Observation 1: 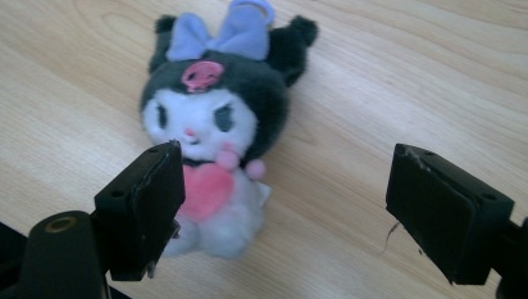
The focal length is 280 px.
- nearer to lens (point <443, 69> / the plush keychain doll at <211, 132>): The plush keychain doll at <211, 132>
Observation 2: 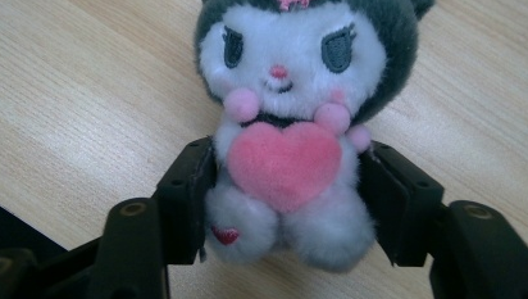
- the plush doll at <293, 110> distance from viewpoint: 8.2cm
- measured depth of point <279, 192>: 6.7cm
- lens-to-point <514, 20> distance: 12.8cm
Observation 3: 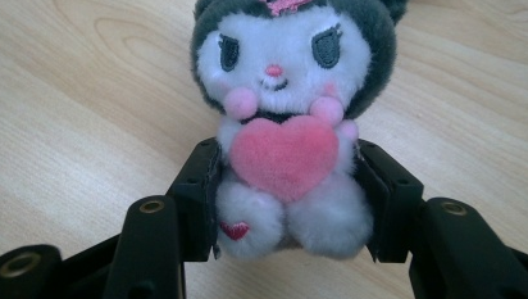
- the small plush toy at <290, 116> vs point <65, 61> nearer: The small plush toy at <290, 116>
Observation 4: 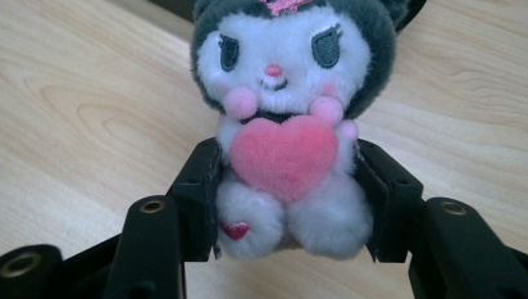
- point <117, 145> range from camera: 18.3cm
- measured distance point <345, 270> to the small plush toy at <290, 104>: 13.0cm
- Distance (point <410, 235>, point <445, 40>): 19.1cm
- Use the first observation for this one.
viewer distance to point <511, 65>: 17.4cm
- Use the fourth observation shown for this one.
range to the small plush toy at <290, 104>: 8.4cm
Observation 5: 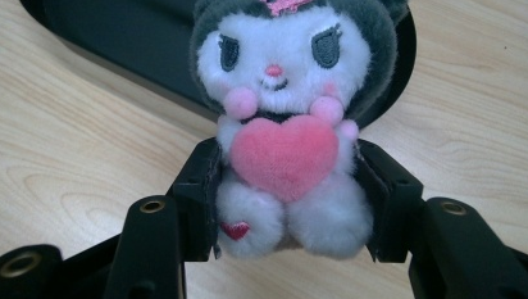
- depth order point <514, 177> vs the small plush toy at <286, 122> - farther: Point <514, 177>
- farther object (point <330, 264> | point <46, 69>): Point <46, 69>
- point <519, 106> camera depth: 20.7cm
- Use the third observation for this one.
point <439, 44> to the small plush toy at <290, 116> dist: 14.9cm
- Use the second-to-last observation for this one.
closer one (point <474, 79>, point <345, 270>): Point <345, 270>
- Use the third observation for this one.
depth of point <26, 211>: 14.9cm
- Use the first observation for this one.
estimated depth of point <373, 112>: 17.1cm
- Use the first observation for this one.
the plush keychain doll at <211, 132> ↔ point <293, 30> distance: 6.9cm
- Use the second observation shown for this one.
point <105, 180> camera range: 12.2cm
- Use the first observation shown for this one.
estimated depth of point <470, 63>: 17.3cm
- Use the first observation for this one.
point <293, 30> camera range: 14.3cm
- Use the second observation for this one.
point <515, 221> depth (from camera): 12.5cm
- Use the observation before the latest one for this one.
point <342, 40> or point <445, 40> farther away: Point <445, 40>
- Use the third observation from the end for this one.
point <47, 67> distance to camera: 16.1cm
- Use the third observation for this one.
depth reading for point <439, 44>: 17.6cm
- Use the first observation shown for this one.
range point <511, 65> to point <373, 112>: 9.2cm
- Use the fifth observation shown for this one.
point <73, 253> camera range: 17.7cm
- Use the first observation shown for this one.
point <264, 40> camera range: 13.0cm
